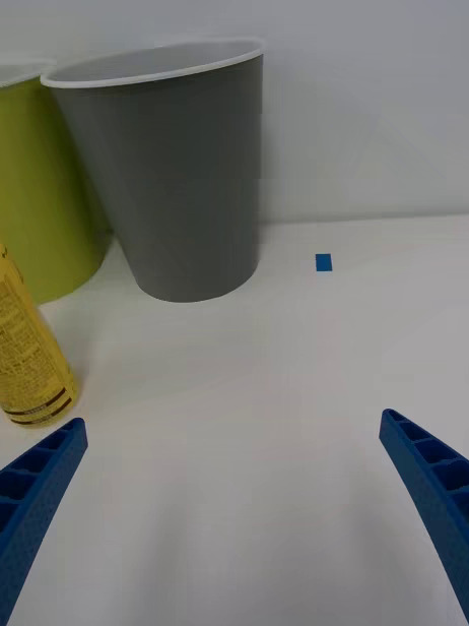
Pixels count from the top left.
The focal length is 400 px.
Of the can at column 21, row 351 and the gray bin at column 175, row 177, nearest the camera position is the can.
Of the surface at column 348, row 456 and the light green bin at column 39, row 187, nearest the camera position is the surface at column 348, row 456.
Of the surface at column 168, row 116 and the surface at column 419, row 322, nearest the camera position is the surface at column 168, row 116.
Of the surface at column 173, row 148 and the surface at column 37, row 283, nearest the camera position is the surface at column 173, row 148.
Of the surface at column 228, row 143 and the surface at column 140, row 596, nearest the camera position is the surface at column 140, row 596.
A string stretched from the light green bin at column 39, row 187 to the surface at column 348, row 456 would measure 38 cm.
